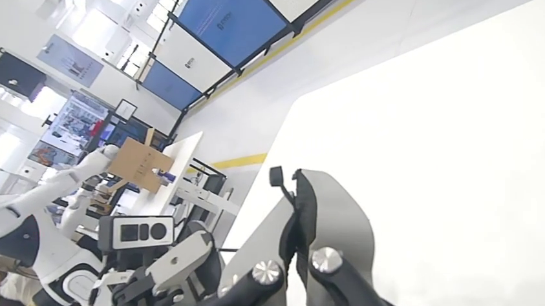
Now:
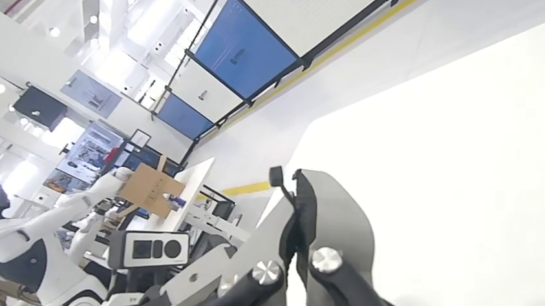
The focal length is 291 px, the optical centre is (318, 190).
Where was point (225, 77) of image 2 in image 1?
[212, 44]
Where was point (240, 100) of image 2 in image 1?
[228, 68]
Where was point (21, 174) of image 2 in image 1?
[3, 147]
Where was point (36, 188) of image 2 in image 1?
[21, 161]
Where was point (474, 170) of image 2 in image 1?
[442, 155]
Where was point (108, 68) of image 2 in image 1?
[87, 32]
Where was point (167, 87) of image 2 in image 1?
[151, 53]
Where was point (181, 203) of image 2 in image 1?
[171, 178]
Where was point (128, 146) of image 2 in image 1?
[114, 119]
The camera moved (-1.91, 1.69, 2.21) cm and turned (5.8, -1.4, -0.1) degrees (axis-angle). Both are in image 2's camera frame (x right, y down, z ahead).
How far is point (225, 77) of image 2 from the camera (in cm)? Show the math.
In image 1: (212, 44)
Lens distortion: small
Without the rotation = (212, 44) rotated by (-5.8, 1.4, 0.1) degrees = (225, 80)
Disparity in y = 80 - 77 = 3 px, too small to triangulate
Depth by eye ≈ 418.7 cm
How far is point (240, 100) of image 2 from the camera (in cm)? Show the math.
In image 1: (228, 68)
Lens distortion: small
Without the rotation = (228, 68) rotated by (-5.8, 1.4, 0.1) degrees = (239, 102)
Disparity in y = 102 - 100 = 2 px, too small to triangulate
Depth by eye ≈ 452.4 cm
